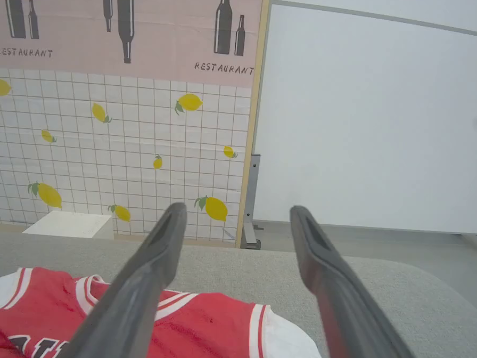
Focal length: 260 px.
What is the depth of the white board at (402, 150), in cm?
102.2
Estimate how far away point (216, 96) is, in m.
0.801
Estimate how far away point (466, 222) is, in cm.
116.3
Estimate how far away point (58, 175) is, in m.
0.894
